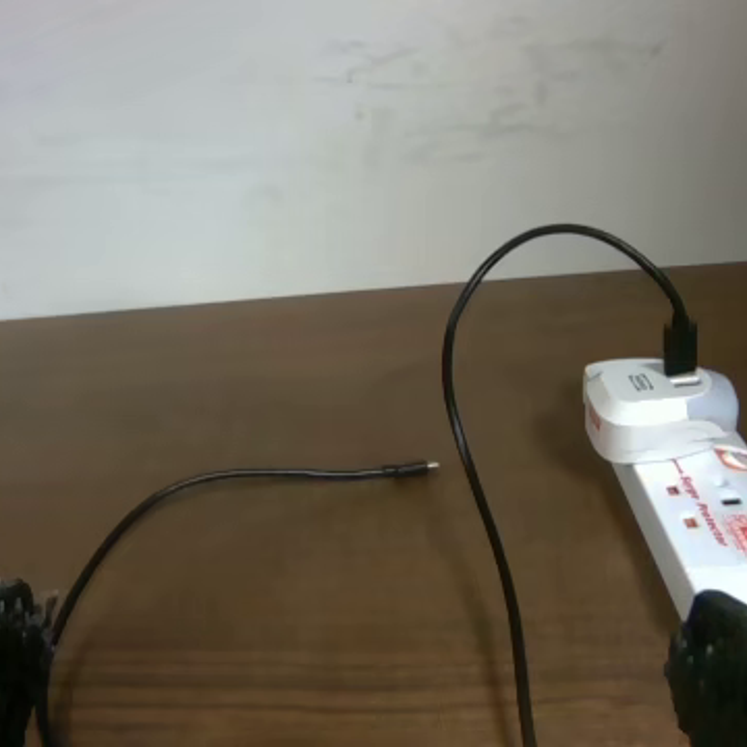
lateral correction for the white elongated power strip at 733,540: right
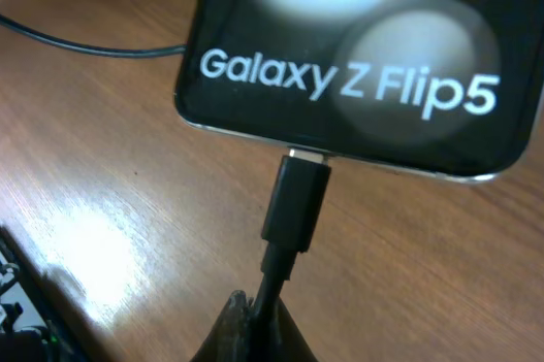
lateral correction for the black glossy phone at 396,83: right
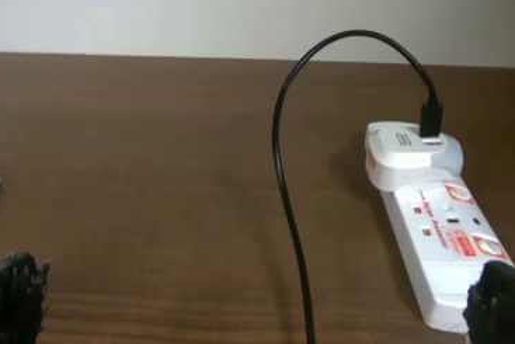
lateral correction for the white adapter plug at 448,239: right
